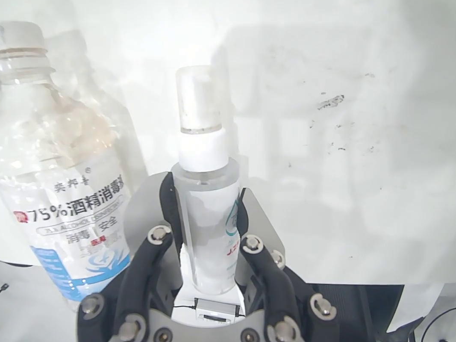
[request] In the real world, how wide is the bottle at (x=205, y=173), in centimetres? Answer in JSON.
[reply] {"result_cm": 3.5}
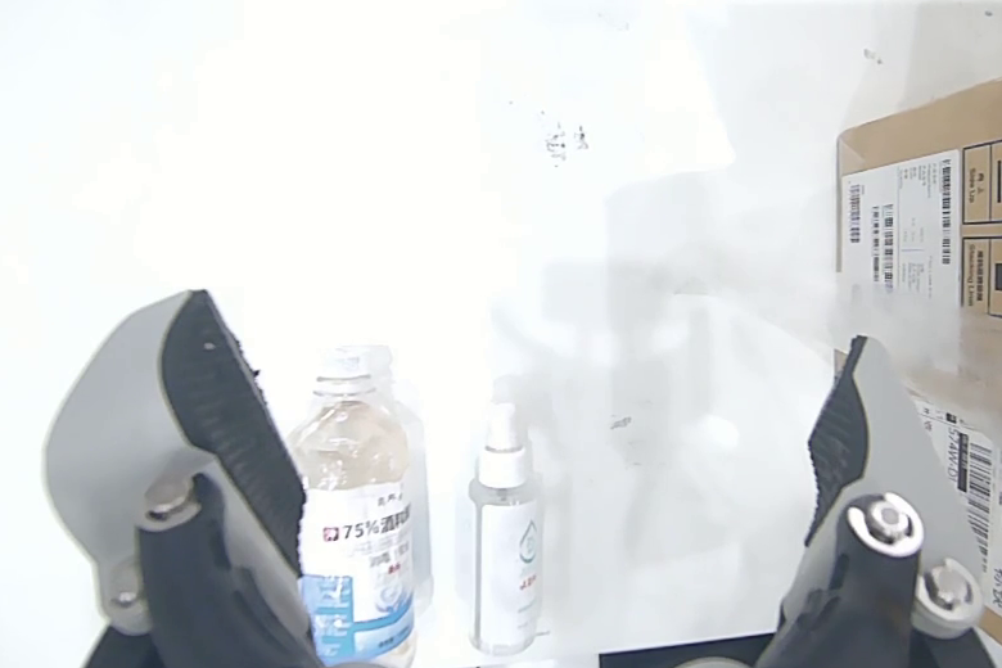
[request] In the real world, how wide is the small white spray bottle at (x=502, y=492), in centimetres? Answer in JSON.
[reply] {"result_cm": 3.7}
